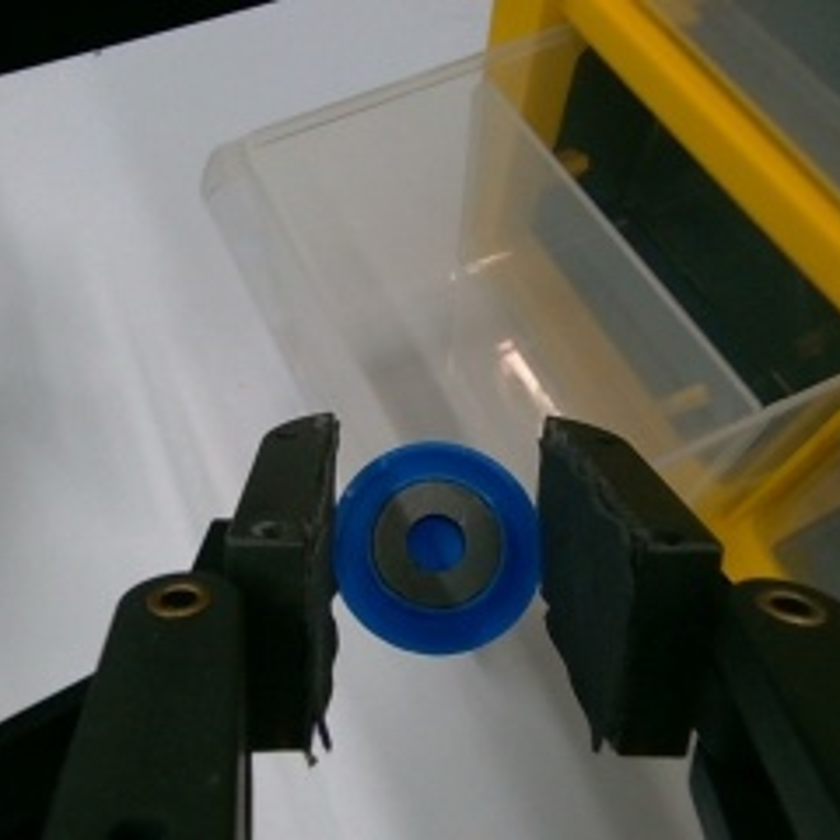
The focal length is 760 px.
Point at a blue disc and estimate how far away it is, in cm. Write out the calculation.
Position in the image: (439, 523)
Edge pixels: (437, 442), (437, 652)
Apparent size = 652 - 442 = 210 px
Physical size: about 2.4 cm
Distance from the camera = focal length * physical size / apparent size = 760 * 2.4 / 210 = 8.7 cm
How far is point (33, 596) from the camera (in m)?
0.238
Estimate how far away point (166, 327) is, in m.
0.287
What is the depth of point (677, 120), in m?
0.174
